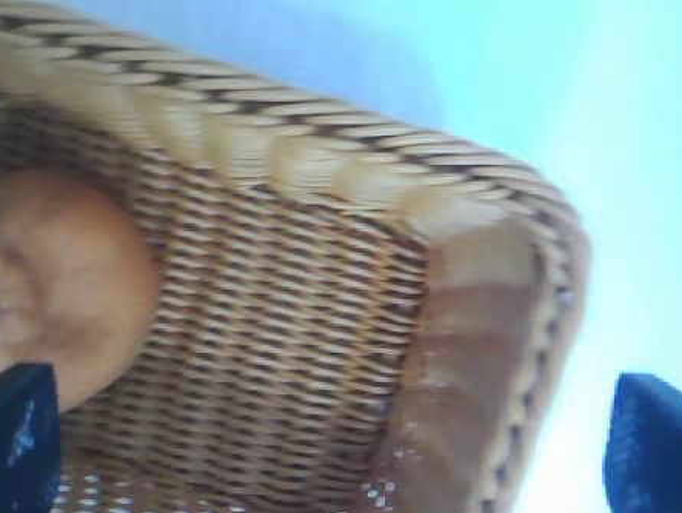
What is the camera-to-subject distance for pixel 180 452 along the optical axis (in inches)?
12.33

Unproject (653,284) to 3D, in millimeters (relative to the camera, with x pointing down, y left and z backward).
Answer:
(11, -127, -326)

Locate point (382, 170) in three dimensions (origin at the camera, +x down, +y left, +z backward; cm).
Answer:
(-2.5, -1.2, -23.1)

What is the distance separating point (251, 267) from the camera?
0.304m

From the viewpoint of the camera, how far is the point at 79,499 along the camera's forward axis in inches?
11.71

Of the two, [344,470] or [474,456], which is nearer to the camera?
[474,456]

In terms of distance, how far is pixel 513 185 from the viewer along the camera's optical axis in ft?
0.735

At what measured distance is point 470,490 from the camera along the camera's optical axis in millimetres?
237

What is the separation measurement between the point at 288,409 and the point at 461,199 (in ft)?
0.400

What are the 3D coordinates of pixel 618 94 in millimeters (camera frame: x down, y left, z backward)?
(-64, -110, -314)

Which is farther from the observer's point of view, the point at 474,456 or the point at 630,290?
the point at 630,290

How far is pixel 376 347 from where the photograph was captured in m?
0.310

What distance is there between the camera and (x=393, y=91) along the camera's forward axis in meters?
0.305

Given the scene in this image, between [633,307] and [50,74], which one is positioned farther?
[633,307]

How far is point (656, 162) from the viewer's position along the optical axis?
31.9 centimetres

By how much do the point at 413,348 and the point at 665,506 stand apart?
0.199 m

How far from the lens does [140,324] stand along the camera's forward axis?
288 millimetres

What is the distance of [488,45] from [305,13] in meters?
0.072

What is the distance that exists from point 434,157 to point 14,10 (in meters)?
0.124

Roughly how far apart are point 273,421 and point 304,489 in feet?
0.096

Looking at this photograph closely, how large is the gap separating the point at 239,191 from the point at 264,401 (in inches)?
3.23
